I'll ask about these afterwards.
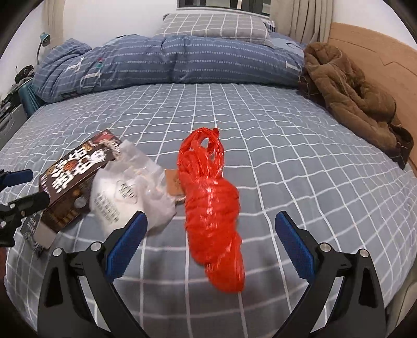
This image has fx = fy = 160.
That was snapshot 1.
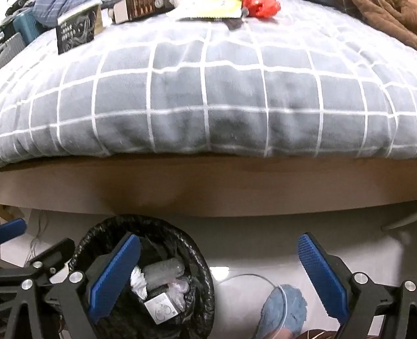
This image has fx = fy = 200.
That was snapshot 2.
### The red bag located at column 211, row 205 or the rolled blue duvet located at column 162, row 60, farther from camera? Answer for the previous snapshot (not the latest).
the rolled blue duvet

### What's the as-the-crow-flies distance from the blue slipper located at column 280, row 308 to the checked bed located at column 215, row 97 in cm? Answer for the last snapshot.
around 51.6 cm

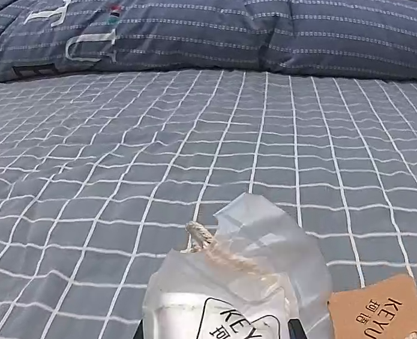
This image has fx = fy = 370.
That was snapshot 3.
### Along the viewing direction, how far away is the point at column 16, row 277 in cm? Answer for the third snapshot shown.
around 29.4 cm

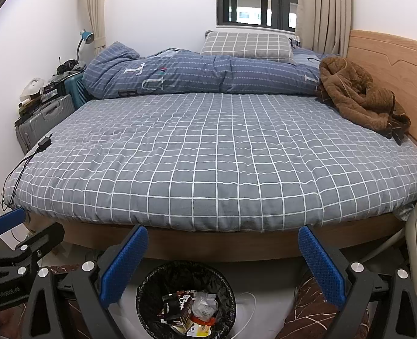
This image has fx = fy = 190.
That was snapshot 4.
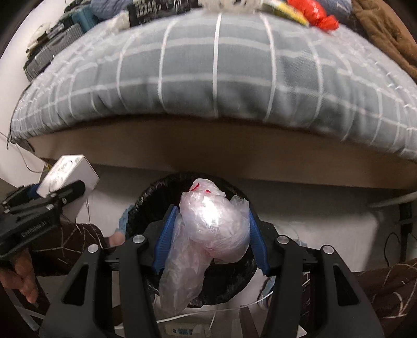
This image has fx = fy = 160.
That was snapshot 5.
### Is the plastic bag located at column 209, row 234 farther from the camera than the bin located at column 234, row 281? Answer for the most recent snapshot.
no

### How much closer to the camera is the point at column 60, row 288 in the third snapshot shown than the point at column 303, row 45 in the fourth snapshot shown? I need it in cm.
82.4 cm

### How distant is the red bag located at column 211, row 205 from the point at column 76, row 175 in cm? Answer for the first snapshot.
around 16.4 cm

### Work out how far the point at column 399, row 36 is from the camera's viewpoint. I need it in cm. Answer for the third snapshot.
around 70.8 cm

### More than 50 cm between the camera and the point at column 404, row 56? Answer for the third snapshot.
yes

